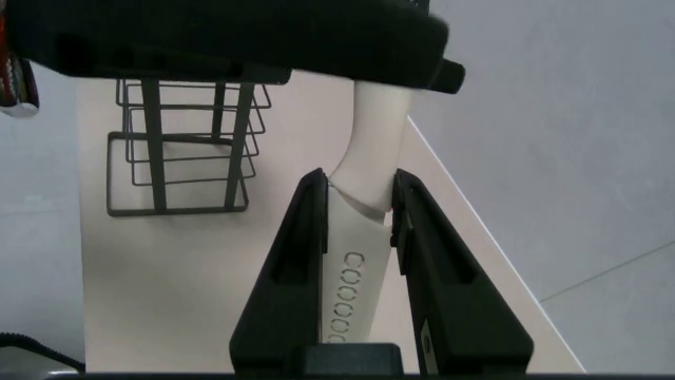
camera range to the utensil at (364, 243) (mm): 116
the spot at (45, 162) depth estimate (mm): 1054
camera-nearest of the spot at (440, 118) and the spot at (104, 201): spot at (104, 201)
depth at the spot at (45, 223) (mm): 957
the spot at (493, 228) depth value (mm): 548
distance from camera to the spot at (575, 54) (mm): 469
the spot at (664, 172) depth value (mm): 400
